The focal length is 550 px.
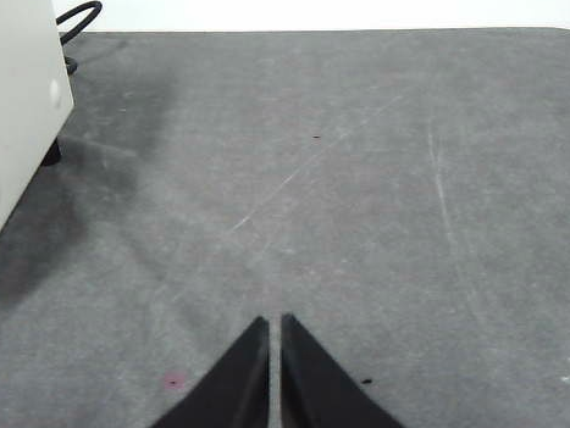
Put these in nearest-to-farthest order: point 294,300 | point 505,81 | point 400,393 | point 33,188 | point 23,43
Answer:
point 400,393
point 294,300
point 23,43
point 33,188
point 505,81

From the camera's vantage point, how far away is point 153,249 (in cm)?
32.3

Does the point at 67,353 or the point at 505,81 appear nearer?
the point at 67,353

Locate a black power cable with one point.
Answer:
[78, 20]

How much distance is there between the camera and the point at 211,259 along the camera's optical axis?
31.7 cm

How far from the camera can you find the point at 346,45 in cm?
62.9

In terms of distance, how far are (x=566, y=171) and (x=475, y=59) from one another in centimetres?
23.8

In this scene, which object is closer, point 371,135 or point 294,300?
point 294,300

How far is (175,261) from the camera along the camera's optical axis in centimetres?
31.5

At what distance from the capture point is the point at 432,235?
339 millimetres

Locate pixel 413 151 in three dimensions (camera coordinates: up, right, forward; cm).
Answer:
(4.8, 9.9, 42.5)

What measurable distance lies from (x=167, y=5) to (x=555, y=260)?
0.512m

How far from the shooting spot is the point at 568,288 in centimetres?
30.2

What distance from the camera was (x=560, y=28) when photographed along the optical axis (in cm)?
67.3

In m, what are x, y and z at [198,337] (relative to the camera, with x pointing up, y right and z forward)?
(-0.060, -0.042, 0.269)

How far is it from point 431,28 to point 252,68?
0.814ft

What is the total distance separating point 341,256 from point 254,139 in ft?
0.506

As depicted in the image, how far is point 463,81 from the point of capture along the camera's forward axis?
54.3 cm
